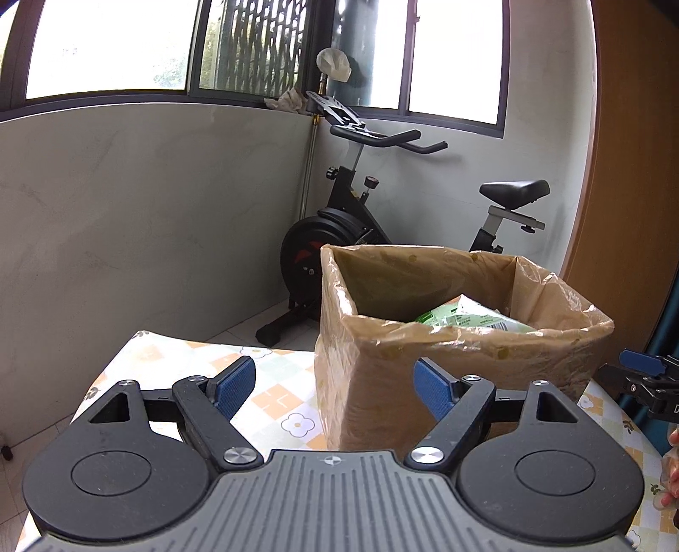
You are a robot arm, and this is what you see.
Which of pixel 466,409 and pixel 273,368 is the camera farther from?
pixel 273,368
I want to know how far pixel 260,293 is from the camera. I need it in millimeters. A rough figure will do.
approximately 1298 millimetres
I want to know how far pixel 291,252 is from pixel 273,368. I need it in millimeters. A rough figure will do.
approximately 809 millimetres
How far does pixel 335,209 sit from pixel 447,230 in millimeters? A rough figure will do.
approximately 467 millimetres
